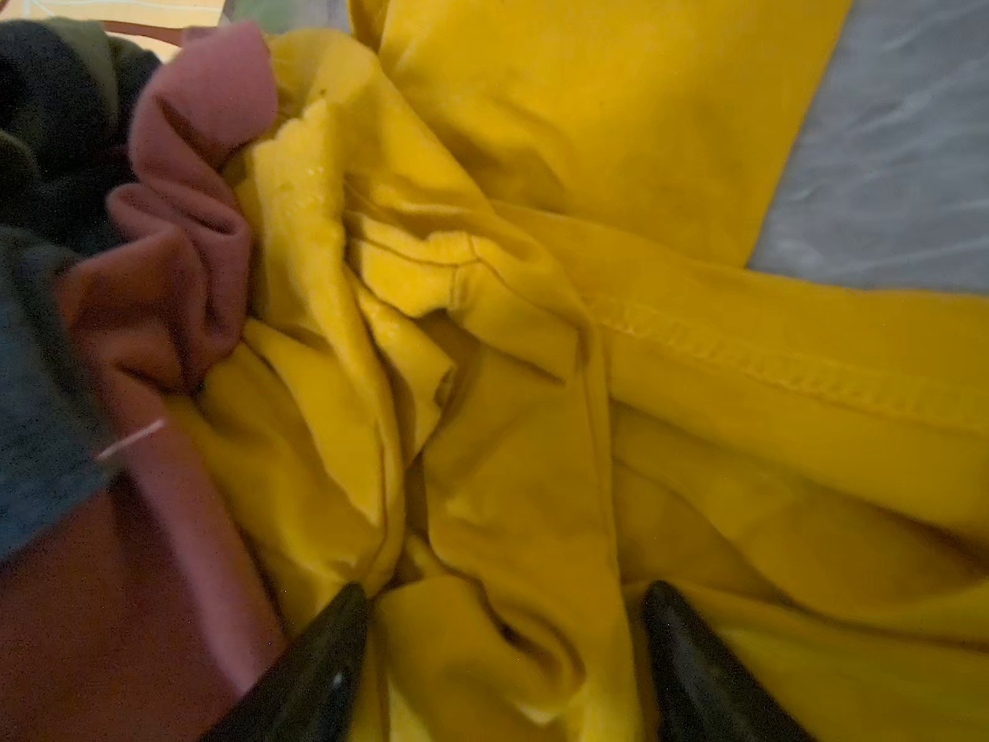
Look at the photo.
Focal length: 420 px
Input: How far are the pincers' tips from the cloth at (520, 413)?
Output: From the end effector fingertips to the cloth at (520, 413) it is 0.042 m.
